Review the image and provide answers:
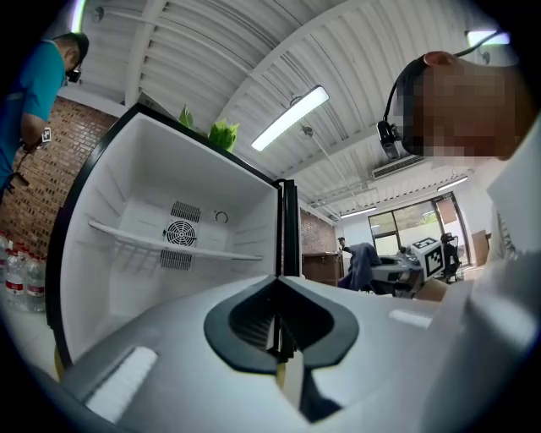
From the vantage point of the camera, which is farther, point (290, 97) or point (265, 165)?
point (265, 165)

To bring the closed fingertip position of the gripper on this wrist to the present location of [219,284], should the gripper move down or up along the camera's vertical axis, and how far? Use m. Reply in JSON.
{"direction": "down", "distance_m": 0.174}

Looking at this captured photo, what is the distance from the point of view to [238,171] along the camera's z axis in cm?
29.2

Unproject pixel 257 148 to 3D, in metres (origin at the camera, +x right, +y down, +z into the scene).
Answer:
(-0.241, -0.946, 1.721)

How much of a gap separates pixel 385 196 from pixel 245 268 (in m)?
4.688

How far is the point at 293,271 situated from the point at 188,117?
0.532 meters

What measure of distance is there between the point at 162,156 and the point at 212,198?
0.195m

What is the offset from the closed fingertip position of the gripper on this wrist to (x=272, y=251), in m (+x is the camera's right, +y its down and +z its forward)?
(-0.012, 0.039, 0.194)

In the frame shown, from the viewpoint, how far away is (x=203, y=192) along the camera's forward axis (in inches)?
14.25

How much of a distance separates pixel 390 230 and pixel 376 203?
3.337 feet

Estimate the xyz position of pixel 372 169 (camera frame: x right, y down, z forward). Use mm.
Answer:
(2266, -1024, 2445)

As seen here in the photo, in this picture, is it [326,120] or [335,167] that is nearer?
[326,120]

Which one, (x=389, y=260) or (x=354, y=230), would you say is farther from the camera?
(x=354, y=230)

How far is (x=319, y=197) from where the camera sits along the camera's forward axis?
3.668 m

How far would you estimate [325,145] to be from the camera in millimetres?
2070

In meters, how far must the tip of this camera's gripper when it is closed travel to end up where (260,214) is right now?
0.270

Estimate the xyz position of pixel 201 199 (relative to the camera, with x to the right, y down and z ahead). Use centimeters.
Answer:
(-23.5, -4.8, 38.1)

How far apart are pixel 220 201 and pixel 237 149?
2.219m

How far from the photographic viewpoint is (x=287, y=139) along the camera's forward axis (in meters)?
2.021

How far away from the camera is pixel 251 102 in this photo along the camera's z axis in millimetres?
1429

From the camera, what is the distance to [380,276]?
0.624 feet

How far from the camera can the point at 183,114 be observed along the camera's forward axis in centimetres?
27.8

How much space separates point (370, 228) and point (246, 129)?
4.499 meters

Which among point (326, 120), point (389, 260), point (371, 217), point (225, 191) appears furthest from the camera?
point (371, 217)

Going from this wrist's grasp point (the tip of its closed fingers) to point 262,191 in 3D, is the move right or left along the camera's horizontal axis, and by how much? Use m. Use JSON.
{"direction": "left", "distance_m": 0.042}

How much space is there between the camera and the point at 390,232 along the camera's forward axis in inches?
129.50

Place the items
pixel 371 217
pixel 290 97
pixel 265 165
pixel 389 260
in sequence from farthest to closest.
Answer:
pixel 371 217
pixel 265 165
pixel 290 97
pixel 389 260
